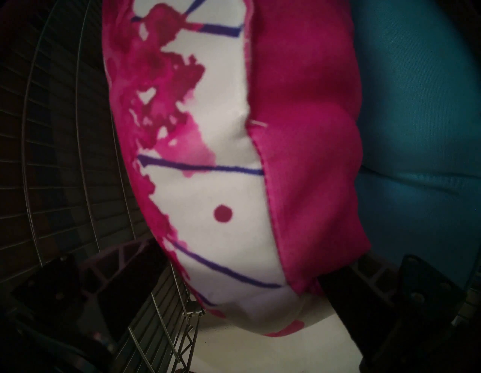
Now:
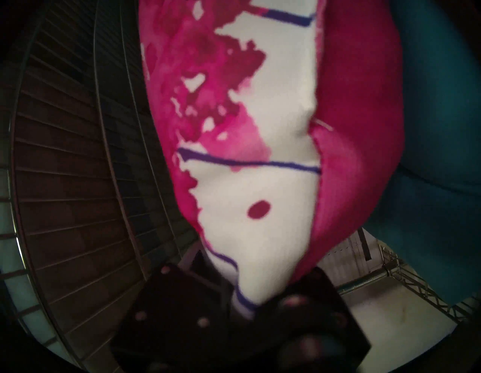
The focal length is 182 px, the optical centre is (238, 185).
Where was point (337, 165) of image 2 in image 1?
moved
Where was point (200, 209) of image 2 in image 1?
moved
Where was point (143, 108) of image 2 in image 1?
[88, 57]
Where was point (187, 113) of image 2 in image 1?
moved
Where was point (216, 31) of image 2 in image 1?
moved
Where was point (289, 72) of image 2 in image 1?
moved
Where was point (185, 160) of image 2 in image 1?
moved
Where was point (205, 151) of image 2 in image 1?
moved
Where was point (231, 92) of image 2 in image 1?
moved
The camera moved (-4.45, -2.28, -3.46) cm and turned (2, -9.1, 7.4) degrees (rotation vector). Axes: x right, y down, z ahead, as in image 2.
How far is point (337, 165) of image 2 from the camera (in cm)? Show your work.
Same point in image 1: it moved, so can't triangulate
Depth ≈ 5.1 cm
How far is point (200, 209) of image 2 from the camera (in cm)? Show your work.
Same point in image 1: it moved, so can't triangulate
Depth ≈ 6.1 cm
